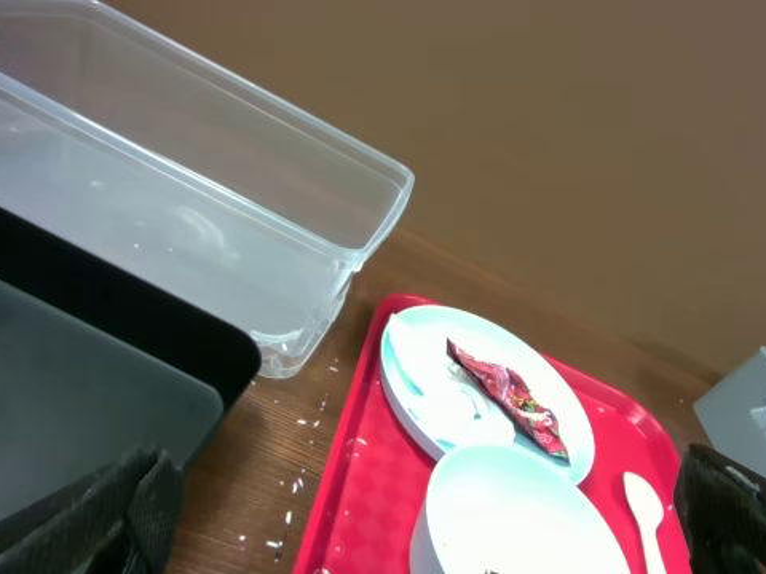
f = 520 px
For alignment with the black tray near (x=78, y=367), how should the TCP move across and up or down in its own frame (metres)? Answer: Move 0.184 metres to the left and 0.084 metres down.
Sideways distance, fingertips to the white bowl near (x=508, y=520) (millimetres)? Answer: I'd say 47 millimetres to the right.
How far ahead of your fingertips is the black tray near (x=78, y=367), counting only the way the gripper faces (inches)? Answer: 6.0 inches forward.
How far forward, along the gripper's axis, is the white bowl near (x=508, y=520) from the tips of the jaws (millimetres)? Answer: About 137 millimetres along the axis.
